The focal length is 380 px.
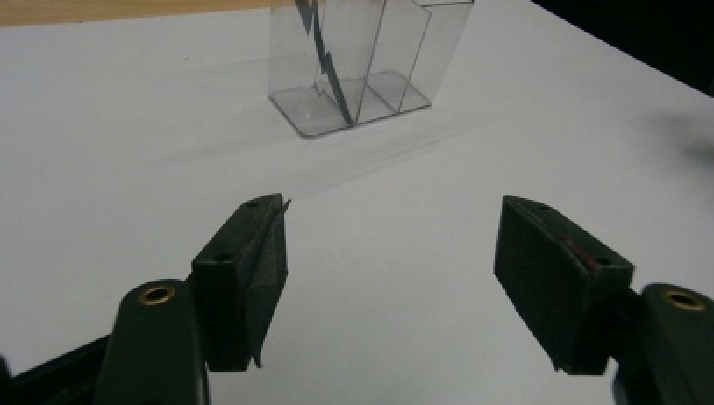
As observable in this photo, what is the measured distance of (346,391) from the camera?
6.13 inches

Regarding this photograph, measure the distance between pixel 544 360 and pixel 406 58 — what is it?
20.0cm

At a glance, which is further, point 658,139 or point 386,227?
point 658,139

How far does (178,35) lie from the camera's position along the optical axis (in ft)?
1.057

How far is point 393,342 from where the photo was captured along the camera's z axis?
0.175 meters

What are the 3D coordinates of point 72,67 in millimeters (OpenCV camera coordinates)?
(-199, -95, 264)

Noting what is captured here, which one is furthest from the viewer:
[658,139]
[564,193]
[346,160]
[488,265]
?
[658,139]

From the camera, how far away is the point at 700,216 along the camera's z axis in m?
0.300

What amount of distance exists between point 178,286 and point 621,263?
80 millimetres

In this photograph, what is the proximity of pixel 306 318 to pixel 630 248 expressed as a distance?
0.225 m

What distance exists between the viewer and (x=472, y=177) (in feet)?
0.893

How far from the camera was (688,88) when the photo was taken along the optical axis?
481 millimetres

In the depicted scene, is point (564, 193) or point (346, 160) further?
point (564, 193)

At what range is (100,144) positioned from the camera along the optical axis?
220mm

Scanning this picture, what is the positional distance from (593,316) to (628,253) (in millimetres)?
229

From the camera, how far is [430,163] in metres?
0.273

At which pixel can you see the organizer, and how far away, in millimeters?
(369, 60), 242 millimeters

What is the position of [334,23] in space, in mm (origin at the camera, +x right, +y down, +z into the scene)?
(-12, -97, 208)
